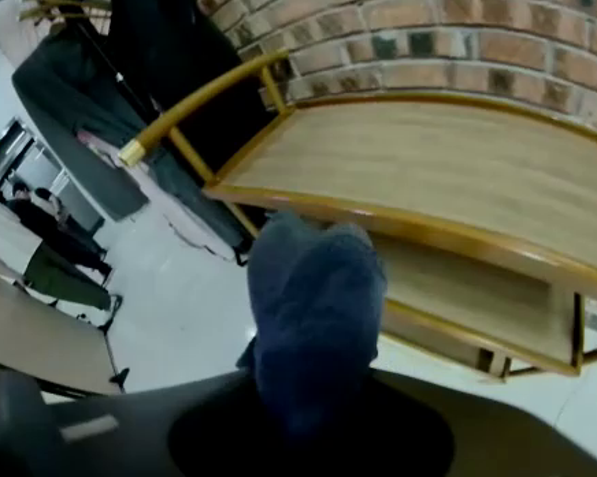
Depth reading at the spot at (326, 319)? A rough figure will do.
approx. 7 cm
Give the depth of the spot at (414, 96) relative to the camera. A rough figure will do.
approx. 28 cm
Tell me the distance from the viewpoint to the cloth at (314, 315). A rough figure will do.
approx. 7 cm
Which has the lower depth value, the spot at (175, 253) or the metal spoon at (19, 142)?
I can't spot any metal spoon.
